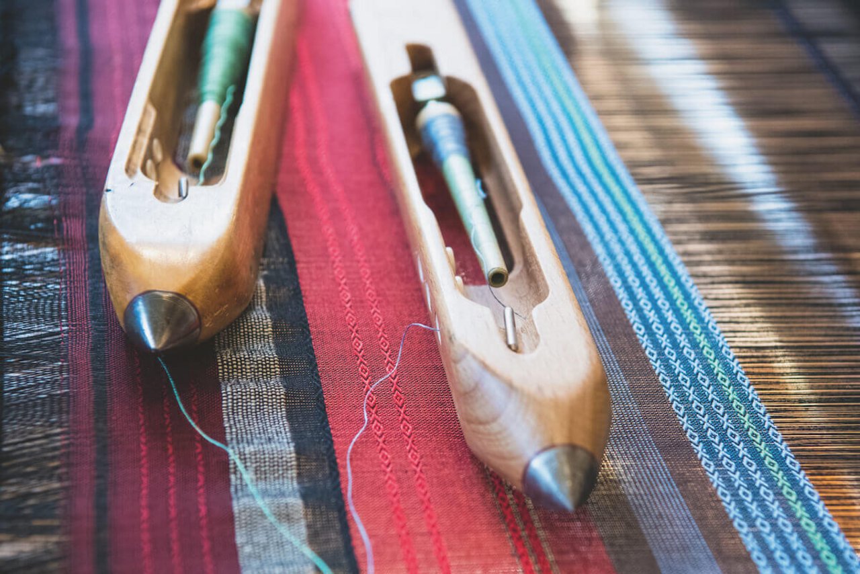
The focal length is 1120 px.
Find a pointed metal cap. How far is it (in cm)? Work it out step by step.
Location: (162, 321)
Edge pixels: (123, 318), (199, 324)
Span in pixels = √((199 - 123)² + (324 - 318)²) = 76 px
True span ≈ 2.6 cm
Distance = focal length × true span / span in pixels = 1120 × 2.6 / 76 = 38.3 cm
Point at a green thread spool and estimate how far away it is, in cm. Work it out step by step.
Location: (462, 183)
Edge pixels: (431, 100), (501, 285)
Span in pixels = √((501 - 431)² + (285 - 100)²) = 198 px
True span ≈ 7.9 cm
Distance = focal length × true span / span in pixels = 1120 × 7.9 / 198 = 44.7 cm
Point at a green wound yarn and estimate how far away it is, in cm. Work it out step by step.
Location: (224, 52)
Edge pixels: (211, 101), (236, 11)
Span in pixels = √((236 - 211)² + (101 - 11)²) = 93 px
True span ≈ 3.9 cm
Distance = focal length × true span / span in pixels = 1120 × 3.9 / 93 = 47.0 cm
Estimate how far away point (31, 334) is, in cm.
40.1
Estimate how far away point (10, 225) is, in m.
0.431
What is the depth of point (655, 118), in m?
0.512
